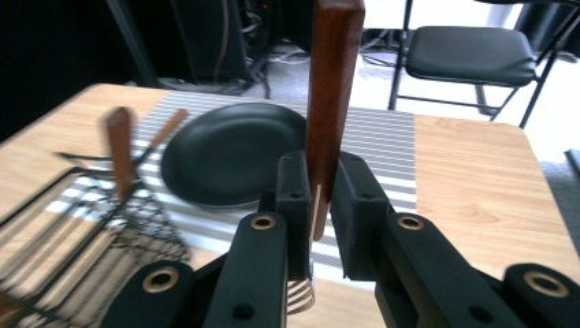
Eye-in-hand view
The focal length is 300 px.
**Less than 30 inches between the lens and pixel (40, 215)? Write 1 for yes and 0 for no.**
1

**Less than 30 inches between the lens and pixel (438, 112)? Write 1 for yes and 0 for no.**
0

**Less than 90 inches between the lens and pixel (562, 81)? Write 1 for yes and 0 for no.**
1

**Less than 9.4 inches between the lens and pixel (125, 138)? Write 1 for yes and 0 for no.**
1

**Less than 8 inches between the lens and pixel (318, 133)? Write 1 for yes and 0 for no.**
1

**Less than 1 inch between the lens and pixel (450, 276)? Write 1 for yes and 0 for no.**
0

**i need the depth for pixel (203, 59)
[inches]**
64.6 inches.

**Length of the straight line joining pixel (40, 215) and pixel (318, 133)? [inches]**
17.6 inches.

